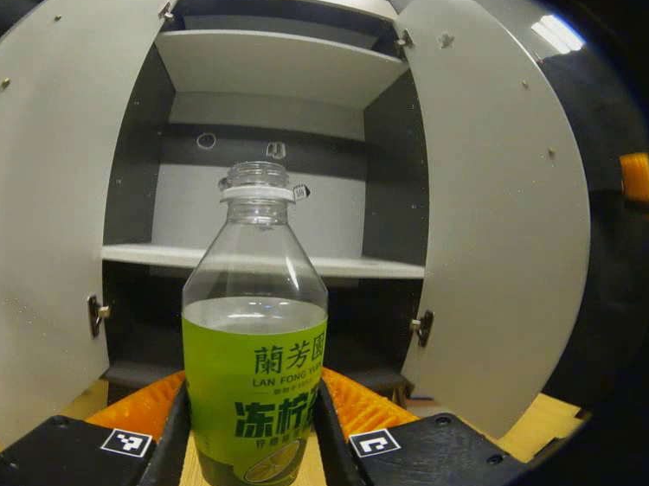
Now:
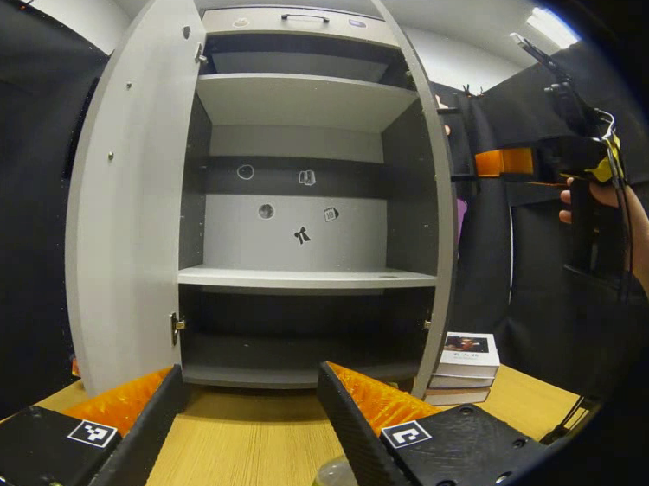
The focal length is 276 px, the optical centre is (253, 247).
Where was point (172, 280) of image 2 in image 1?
[92, 254]
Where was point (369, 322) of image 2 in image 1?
[340, 319]
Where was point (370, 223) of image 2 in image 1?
[346, 205]
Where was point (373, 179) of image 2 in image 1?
[352, 157]
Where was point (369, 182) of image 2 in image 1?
[347, 160]
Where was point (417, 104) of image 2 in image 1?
[407, 75]
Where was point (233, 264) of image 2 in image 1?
[182, 242]
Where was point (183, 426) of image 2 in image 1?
hidden
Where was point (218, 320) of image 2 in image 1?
[165, 309]
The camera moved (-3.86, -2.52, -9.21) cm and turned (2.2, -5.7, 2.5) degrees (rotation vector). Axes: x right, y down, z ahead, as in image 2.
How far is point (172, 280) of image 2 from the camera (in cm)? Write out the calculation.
In image 1: (92, 254)
Lens distortion: too large to triangulate
Depth by eye ~ 39.5 cm
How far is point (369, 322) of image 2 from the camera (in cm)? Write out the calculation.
In image 1: (340, 319)
Lens distortion: too large to triangulate
Depth by eye ~ 66.2 cm
